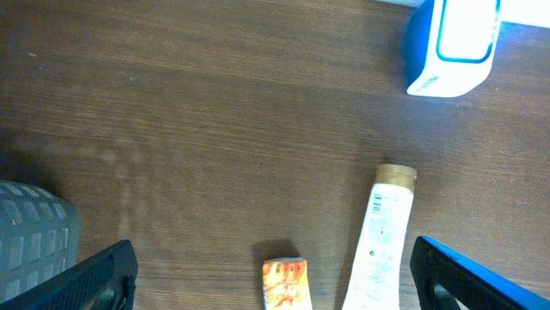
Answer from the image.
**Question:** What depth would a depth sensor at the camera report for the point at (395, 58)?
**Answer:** 413 millimeters

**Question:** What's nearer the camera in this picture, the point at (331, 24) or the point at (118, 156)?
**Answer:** the point at (118, 156)

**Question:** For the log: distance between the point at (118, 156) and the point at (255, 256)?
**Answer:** 217 millimeters

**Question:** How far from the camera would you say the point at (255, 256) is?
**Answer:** 354 millimeters

